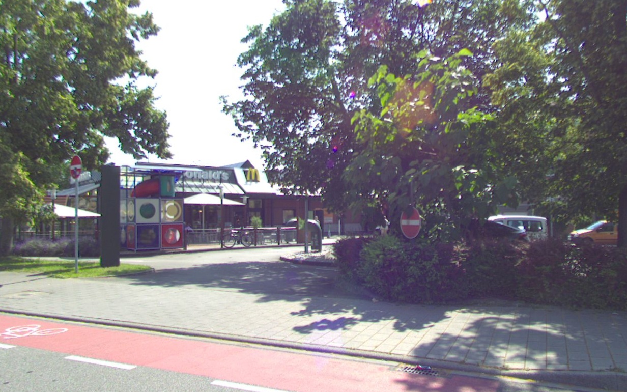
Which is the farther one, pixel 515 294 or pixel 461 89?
pixel 461 89

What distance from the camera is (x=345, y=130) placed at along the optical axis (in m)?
19.0

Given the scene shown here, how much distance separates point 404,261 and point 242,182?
31.2 m

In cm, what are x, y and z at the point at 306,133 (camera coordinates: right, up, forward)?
(-25, 202, 1691)

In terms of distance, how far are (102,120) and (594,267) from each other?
14.8 metres

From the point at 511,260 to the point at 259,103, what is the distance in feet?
38.7

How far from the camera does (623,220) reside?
10058 millimetres

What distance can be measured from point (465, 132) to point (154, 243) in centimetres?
1843

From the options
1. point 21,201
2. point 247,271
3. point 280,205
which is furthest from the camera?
point 280,205

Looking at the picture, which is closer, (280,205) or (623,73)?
(623,73)

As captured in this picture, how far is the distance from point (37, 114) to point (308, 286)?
28.6 ft

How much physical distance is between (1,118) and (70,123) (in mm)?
2178

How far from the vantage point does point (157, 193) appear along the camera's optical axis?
81.1ft

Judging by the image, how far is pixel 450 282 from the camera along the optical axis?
8.23 meters

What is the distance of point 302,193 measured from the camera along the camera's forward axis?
58.7ft

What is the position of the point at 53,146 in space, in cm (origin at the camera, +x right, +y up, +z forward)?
(-827, 154, 1608)

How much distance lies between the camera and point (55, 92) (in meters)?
15.7

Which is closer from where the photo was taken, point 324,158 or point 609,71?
point 609,71

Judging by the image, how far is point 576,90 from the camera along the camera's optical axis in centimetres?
966

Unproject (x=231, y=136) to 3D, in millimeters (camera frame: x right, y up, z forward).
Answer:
(-2837, 1990, 17478)

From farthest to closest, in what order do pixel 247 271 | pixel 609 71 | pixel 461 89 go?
1. pixel 247 271
2. pixel 461 89
3. pixel 609 71

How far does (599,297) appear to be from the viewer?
7268mm

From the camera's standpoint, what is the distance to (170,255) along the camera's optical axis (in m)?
23.9
